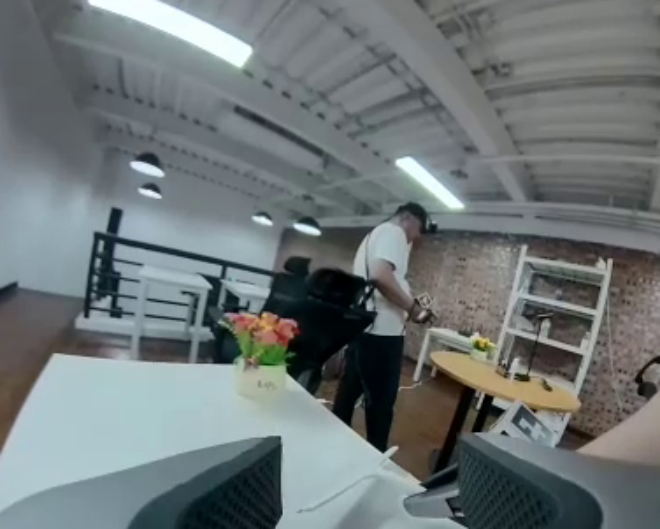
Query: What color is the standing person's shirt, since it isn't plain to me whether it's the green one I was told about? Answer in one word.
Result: White
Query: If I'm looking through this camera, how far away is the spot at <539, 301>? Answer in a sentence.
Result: In camera coordinates, the spot at <539, 301> has a depth of 2.44 meters.
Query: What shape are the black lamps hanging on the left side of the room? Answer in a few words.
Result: Dome-shaped
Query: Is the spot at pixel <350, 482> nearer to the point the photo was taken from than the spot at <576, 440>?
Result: Yes
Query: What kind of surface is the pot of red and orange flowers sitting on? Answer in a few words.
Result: A white tabletop
